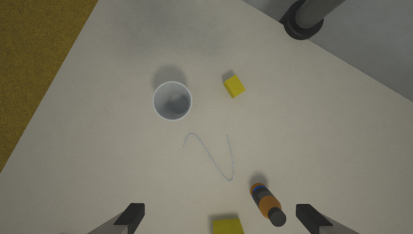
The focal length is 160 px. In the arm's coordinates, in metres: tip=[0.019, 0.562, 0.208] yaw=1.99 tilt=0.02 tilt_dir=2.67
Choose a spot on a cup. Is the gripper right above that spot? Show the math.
Cup: at (172, 101)
Spot straight below the gripper: (207, 140)
Gap right in the image ≈ -0.088 m
Gap up in the image ≈ 0.096 m
Image right, in the arm's axes = (cos(yaw), sin(yaw)) = (cos(1.99), sin(1.99)) = (-0.407, 0.913)
Image up, in the arm's axes = (-sin(yaw), cos(yaw)) = (-0.913, -0.407)
Move = gap right · image right + gap up · image up = -0.088 · (-0.407, 0.913) + 0.096 · (-0.913, -0.407) = (-0.052, -0.119) m
Goal = tip + move = (0.019, 0.562) + (-0.052, -0.119) = (-0.033, 0.443) m
Length of the move = √((-0.052)² + (-0.119)²) = 0.130 m
Lined up (within 0.02 m)? 0.130 ≥ 0.02, so no
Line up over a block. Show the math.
Block: at (234, 86)
Spot straight below the gripper: (207, 140)
Gap right in the image ≈ 0.056 m
Gap up in the image ≈ 0.129 m
Image right, in the arm's axes = (cos(yaw), sin(yaw)) = (cos(1.99), sin(1.99)) = (-0.407, 0.913)
Image up, in the arm's axes = (-sin(yaw), cos(yaw)) = (-0.913, -0.407)
Move = gap right · image right + gap up · image up = 0.056 · (-0.407, 0.913) + 0.129 · (-0.913, -0.407) = (-0.141, -0.001) m
Goal = tip + move = (0.019, 0.562) + (-0.141, -0.001) = (-0.122, 0.561) m
Length of the move = √((-0.141)² + (-0.001)²) = 0.141 m
Lined up already (within 0.02 m)? 0.141 ≥ 0.02, so no
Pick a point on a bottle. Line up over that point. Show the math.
Bottle: at (268, 204)
Spot straight below the gripper: (207, 140)
Gap right in the image ≈ 0.118 m
Gap up in the image ≈ -0.113 m
Image right, in the arm's axes = (cos(yaw), sin(yaw)) = (cos(1.99), sin(1.99)) = (-0.407, 0.913)
Image up, in the arm's axes = (-sin(yaw), cos(yaw)) = (-0.913, -0.407)
Move = gap right · image right + gap up · image up = 0.118 · (-0.407, 0.913) + (-0.113) · (-0.913, -0.407) = (0.055, 0.154) m
Goal = tip + move = (0.019, 0.562) + (0.055, 0.154) = (0.074, 0.716) m
Length of the move = √(0.055² + 0.154²) = 0.164 m
Lined up already (within 0.02 m)? 0.164 ≥ 0.02, so no
